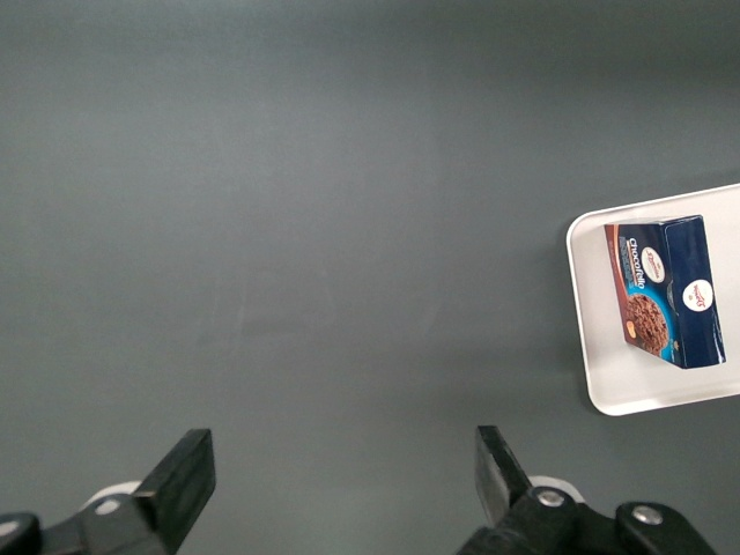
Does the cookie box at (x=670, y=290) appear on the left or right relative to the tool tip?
right

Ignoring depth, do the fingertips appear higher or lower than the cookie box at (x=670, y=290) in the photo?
lower

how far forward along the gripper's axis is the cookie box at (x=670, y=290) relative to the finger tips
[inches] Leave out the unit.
11

